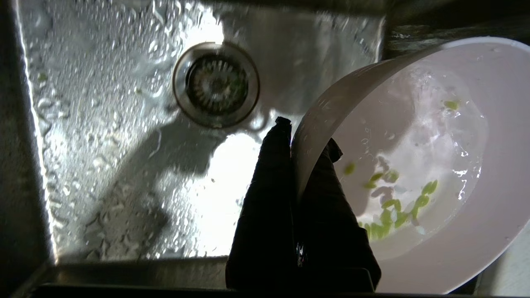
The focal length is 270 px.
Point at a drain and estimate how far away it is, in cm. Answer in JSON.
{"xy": [216, 86], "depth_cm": 39.5}
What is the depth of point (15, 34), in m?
0.332
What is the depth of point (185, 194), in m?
0.418
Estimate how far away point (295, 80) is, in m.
0.406
